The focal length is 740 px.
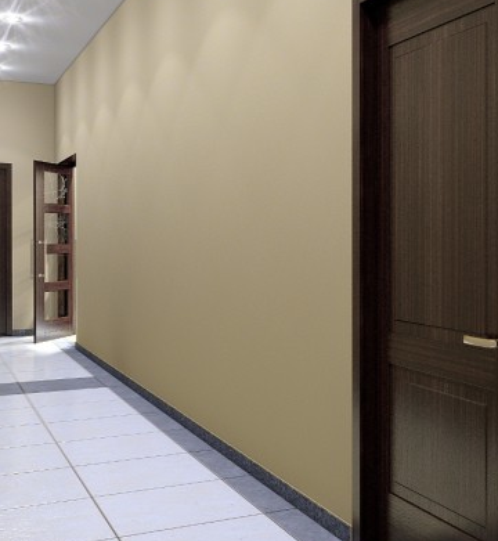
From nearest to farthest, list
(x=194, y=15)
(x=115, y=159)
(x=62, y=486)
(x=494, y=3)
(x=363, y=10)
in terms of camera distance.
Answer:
(x=494, y=3) → (x=363, y=10) → (x=62, y=486) → (x=194, y=15) → (x=115, y=159)

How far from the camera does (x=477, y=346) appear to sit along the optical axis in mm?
2457

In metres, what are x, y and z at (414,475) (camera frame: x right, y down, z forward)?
(0.61, 0.76, 2.82)

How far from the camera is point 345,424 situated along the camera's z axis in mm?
3087

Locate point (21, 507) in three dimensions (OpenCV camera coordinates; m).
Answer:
(-1.04, 1.08, 3.37)

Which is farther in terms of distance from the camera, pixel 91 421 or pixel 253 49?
pixel 91 421

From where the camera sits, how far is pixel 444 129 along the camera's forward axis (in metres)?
2.60

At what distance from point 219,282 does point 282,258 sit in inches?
31.7

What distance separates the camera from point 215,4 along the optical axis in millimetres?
4234

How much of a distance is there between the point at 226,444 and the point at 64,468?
0.89m

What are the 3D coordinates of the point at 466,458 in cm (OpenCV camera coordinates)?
(72, 62, 254)

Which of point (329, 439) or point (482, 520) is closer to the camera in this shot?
point (482, 520)

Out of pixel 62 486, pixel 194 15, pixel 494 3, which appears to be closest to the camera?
pixel 494 3

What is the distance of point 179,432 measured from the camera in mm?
4715

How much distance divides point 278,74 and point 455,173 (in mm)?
1282

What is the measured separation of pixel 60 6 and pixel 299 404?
179 inches

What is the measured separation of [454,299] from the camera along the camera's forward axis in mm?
2576

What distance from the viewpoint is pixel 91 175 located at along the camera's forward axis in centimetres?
730

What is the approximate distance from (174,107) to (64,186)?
458 cm

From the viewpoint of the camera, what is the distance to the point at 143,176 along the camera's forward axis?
18.6 ft

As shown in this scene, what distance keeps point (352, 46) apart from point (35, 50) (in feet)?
18.9

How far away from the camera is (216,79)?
4.22 metres

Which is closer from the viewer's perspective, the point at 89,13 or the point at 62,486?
the point at 62,486
